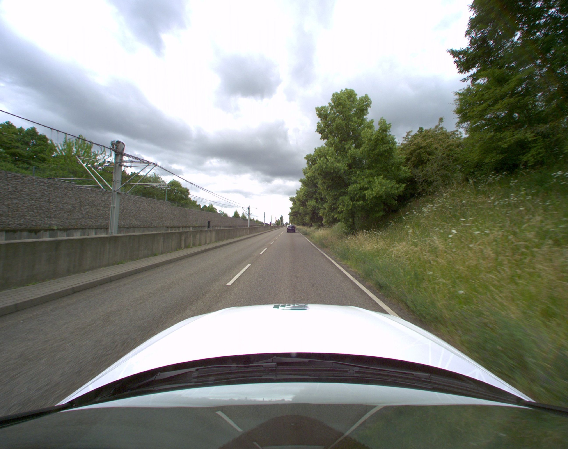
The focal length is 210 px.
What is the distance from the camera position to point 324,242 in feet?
48.2

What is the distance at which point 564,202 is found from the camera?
5256 millimetres

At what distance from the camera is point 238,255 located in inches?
437

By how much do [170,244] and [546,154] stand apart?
16442 millimetres

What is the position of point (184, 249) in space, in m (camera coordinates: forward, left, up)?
(11.90, 5.79, -1.45)

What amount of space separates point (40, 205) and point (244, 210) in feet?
134

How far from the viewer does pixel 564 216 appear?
15.4 ft

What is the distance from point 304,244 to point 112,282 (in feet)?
40.3

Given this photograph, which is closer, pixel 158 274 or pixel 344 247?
pixel 158 274

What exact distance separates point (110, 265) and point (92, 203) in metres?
13.8

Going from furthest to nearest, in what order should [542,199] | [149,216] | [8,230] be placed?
[149,216] → [8,230] → [542,199]

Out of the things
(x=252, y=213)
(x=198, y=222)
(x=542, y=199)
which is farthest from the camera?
(x=252, y=213)

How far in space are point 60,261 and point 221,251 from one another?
7.50 metres

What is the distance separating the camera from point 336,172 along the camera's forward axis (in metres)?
12.1

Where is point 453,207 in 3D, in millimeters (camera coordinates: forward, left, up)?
(8057, -6256, 596)

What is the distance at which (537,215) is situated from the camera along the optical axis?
4637 mm

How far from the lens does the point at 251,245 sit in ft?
52.5

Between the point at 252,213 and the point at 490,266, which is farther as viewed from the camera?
the point at 252,213

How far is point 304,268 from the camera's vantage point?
7.33 metres

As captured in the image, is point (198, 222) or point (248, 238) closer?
point (248, 238)

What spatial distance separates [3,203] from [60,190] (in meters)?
3.15

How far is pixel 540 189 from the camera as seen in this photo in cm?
660

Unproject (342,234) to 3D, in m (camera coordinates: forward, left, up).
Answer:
(15.89, -4.08, -0.85)
